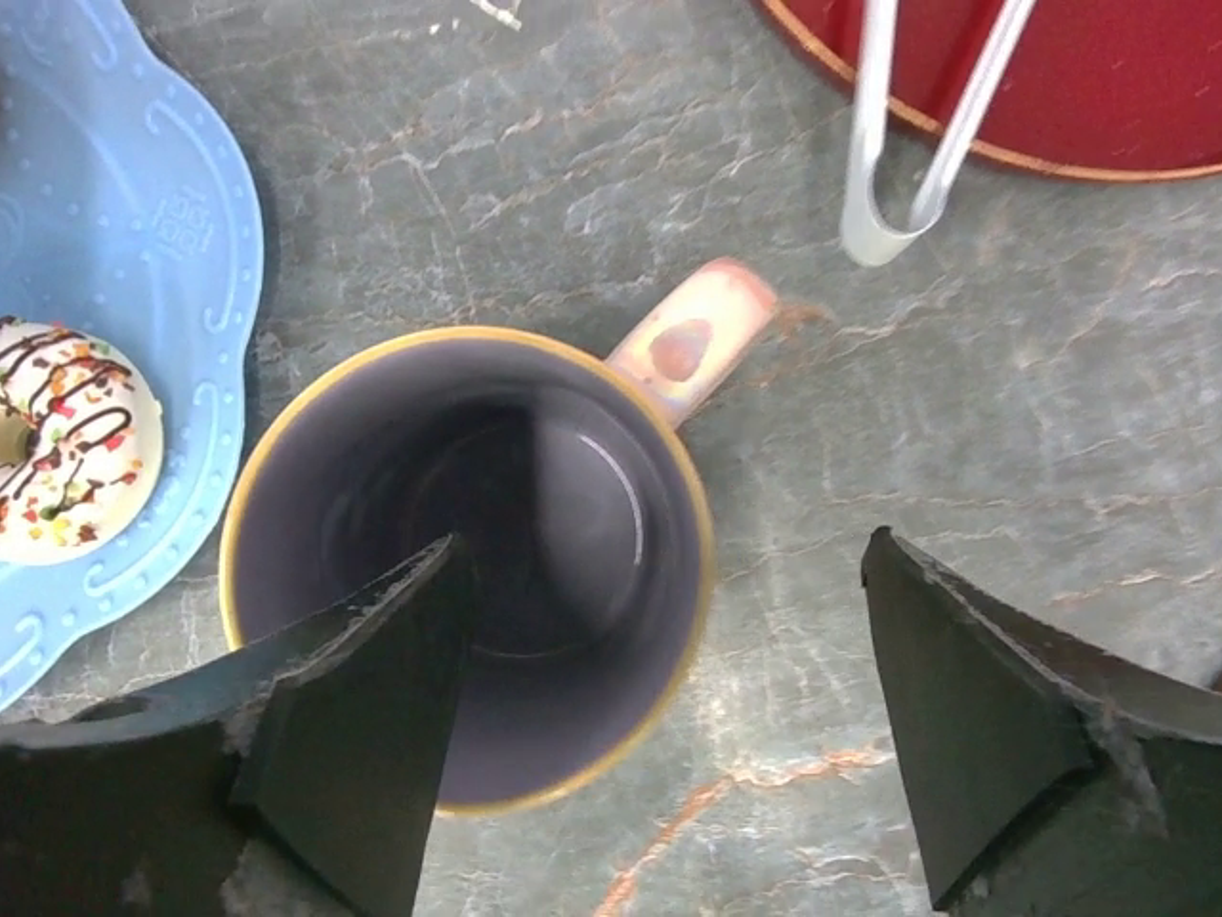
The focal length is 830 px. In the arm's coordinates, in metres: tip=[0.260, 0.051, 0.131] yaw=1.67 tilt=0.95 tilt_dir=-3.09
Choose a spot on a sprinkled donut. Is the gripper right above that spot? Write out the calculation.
Sprinkled donut: pixel (23, 438)
Going straight down, the gripper lands at: (668, 552)
Gap right in the image ~ -0.179 m
Gap up in the image ~ 0.029 m
Image right, in the arm's axes = (cos(yaw), sin(yaw)) = (cos(1.67), sin(1.67)) = (-0.099, 0.995)
Image up, in the arm's axes = (-sin(yaw), cos(yaw)) = (-0.995, -0.099)
Move = gap right * image right + gap up * image up = -0.179 * (-0.099, 0.995) + 0.029 * (-0.995, -0.099) = (-0.011, -0.181) m
Target = tip + move = (0.260, 0.051) + (-0.011, -0.181) = (0.249, -0.130) m
Length of the move = sqrt((-0.011)**2 + (-0.181)**2) = 0.181 m
Lined up (within 0.02 m)? 0.181 >= 0.02, so no
